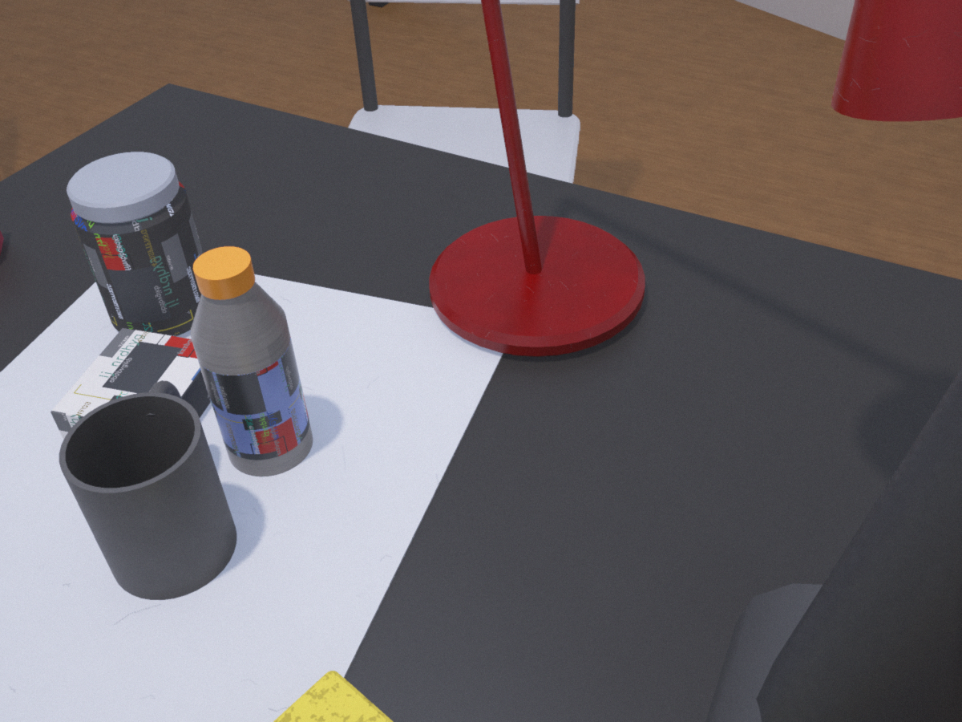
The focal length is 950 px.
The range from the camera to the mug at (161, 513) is 46.9 cm.
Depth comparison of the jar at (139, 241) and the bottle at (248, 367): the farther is the jar.
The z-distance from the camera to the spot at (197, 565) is 50.4 cm.
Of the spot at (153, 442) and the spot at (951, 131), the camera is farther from the spot at (951, 131).
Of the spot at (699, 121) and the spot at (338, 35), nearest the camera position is the spot at (699, 121).
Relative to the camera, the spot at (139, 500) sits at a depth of 45.8 cm.
